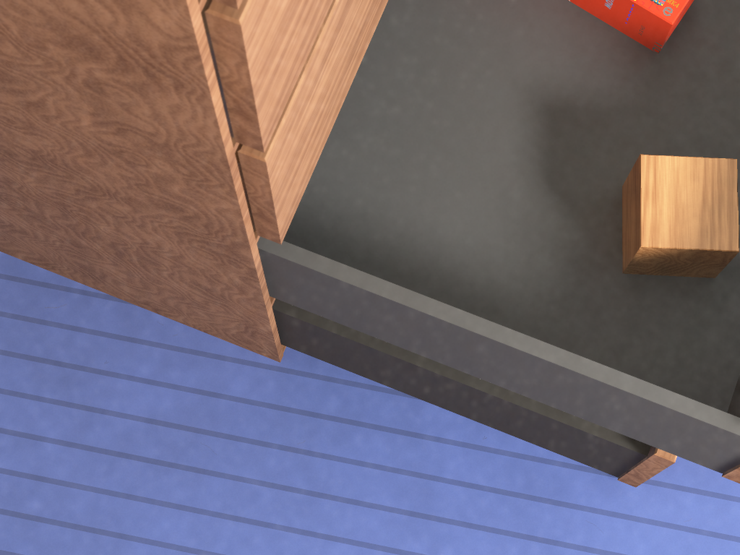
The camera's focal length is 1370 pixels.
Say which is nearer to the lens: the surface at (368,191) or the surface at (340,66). The surface at (340,66) is closer.
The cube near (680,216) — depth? Estimated at 705 millimetres.
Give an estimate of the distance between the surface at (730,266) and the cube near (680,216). Around 65 millimetres, point to point.
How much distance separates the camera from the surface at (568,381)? Somewhere near 668 millimetres.
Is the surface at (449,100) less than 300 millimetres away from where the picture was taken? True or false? false
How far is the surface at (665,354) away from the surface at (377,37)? About 242 millimetres apart.
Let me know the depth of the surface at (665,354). 738 millimetres from the camera.
